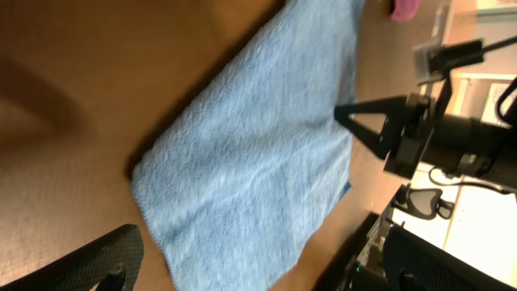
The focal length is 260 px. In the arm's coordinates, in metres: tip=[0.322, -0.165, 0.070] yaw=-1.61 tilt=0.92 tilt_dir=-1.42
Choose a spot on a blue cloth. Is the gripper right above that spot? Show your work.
Blue cloth: at (241, 173)
Spot straight below the gripper: (138, 178)
Offset right in the image ≈ 0.077 m
Offset up in the image ≈ -0.020 m
Image right, in the arm's axes = (cos(yaw), sin(yaw)) = (cos(-1.61), sin(-1.61)) = (-0.039, -0.999)
Image up, in the arm's axes = (-sin(yaw), cos(yaw)) = (0.999, -0.039)
Move = offset right * image right + offset up * image up = 0.077 * (-0.039, -0.999) + (-0.020) * (0.999, -0.039) = (-0.023, -0.076) m
Goal = tip + move = (0.322, -0.165) + (-0.023, -0.076) = (0.299, -0.241) m
Length of the move = sqrt((-0.023)^2 + (-0.076)^2) = 0.079 m
Lined up (within 0.02 m)? 0.079 >= 0.02, so no
